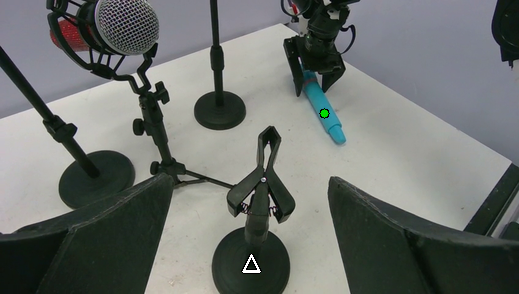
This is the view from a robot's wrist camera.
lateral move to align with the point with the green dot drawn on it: 14.0 cm right
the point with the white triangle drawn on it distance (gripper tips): 24.3 cm
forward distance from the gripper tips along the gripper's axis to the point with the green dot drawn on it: 32.8 cm
